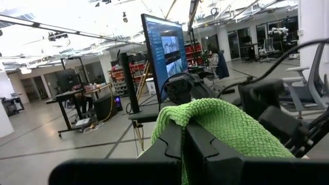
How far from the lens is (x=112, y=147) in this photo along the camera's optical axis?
2792 mm

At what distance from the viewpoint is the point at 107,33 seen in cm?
487.4

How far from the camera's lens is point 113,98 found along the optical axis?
4441 mm

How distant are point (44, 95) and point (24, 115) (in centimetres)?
98.3

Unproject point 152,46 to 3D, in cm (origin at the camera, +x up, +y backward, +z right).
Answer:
(22.1, -77.5, -6.6)

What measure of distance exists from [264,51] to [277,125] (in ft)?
20.51

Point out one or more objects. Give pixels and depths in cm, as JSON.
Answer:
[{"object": "tall monitor", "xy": [164, 49], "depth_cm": 91.8}]

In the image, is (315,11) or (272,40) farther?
(272,40)

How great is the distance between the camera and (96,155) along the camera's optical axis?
2.64 meters

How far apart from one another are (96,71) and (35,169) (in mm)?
3272

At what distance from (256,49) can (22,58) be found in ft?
24.43

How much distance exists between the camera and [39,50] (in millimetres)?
4992

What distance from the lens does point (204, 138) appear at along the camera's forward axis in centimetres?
7.3

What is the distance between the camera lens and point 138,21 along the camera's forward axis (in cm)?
473.9

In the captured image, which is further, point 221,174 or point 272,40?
point 272,40

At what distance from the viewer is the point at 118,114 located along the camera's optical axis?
4453mm

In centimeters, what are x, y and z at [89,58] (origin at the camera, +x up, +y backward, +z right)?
(111.9, -519.5, -239.0)

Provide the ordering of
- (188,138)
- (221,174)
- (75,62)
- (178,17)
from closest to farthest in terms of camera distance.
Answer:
(221,174) < (188,138) < (178,17) < (75,62)
